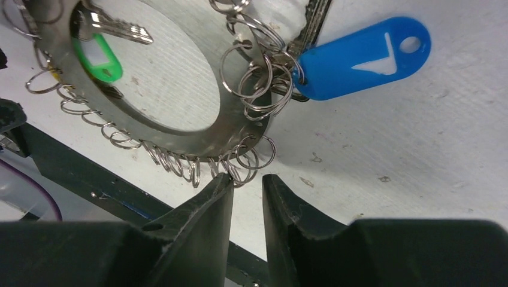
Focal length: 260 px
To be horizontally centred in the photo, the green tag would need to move right.
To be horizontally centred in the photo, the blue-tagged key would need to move left.
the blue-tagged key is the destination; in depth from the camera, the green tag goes closer
